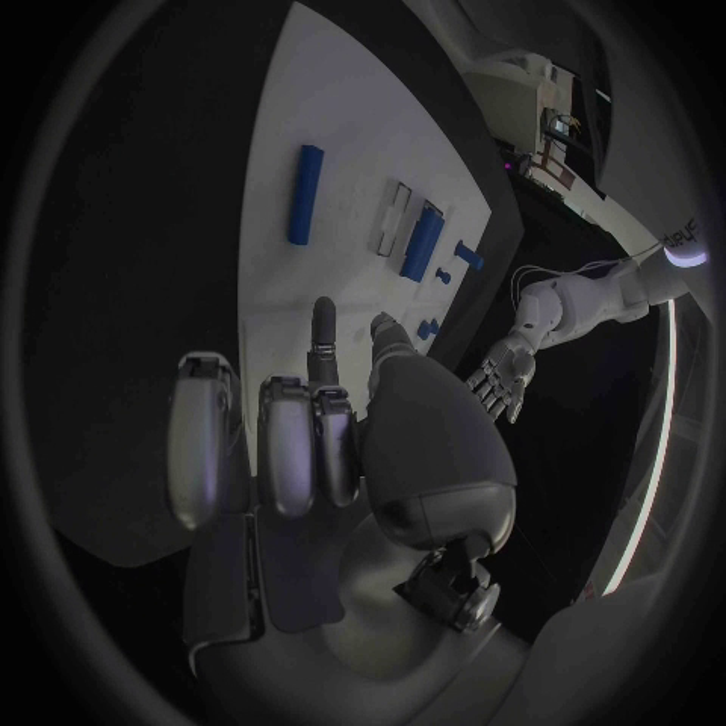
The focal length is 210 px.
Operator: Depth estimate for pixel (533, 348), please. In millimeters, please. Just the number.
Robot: 334
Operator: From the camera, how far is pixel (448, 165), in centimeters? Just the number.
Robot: 17.7
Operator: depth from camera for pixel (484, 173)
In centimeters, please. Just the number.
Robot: 22.5
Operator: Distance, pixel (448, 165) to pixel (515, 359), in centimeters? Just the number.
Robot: 30.3
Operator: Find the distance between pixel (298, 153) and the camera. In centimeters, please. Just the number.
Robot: 10.0
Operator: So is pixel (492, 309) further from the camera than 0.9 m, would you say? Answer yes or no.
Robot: No.
